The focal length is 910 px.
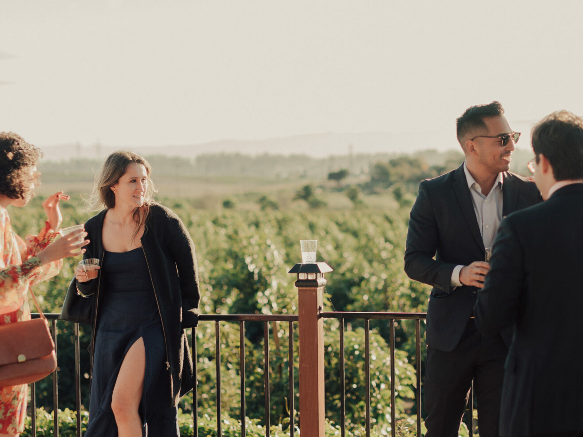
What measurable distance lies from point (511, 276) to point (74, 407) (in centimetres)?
853

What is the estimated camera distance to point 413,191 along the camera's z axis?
253 ft

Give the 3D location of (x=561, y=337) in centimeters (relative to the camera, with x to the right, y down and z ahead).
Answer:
(84, 37, 274)

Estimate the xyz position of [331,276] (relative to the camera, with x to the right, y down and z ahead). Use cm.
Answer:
(78, 114, 1777)

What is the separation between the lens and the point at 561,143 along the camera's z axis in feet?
9.33

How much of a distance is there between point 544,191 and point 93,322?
2621mm

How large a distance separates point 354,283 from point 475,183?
13015mm

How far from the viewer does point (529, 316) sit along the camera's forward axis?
9.20 ft

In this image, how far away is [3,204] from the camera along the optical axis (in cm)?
374

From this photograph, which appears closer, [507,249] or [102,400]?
[507,249]

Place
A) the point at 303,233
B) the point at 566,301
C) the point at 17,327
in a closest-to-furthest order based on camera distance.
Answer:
the point at 566,301, the point at 17,327, the point at 303,233

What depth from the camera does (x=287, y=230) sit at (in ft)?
106

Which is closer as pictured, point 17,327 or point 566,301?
point 566,301

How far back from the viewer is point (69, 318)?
15.8ft

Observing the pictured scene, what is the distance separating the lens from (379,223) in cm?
3689

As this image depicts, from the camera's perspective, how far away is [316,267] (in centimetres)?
476

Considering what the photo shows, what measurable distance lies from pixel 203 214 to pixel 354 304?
93.7ft

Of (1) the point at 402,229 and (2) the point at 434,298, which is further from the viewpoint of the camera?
(1) the point at 402,229

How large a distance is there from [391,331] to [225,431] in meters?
3.56

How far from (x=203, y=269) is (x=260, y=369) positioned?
537cm

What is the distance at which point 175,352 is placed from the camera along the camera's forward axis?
4633mm

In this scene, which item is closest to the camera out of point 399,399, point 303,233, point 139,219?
point 139,219

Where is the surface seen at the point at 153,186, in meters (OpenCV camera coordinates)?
(-0.73, -0.17, 4.97)
